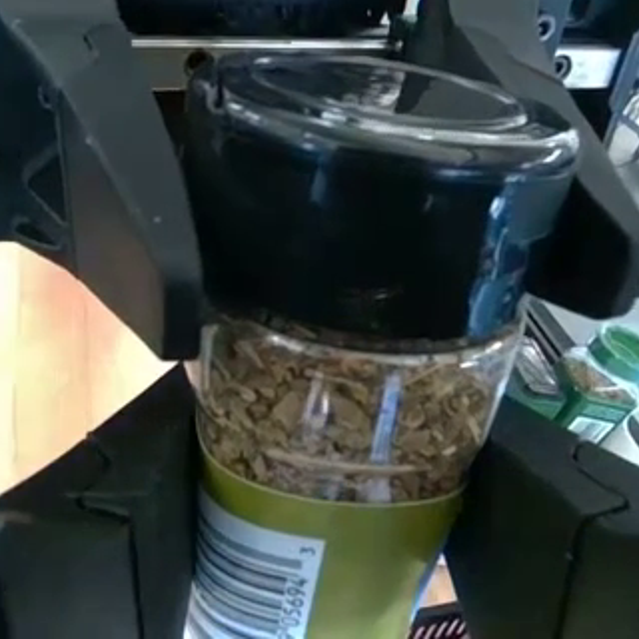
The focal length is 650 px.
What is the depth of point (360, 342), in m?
0.065
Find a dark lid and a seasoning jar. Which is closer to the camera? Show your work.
Dark lid: at (376, 172), depth ≈ 5.7 cm
Seasoning jar: at (608, 368), depth ≈ 42.2 cm
Comparison: 5.7 < 42.2
Closer to the camera: dark lid
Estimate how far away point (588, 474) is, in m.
0.067
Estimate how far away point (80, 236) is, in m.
0.089
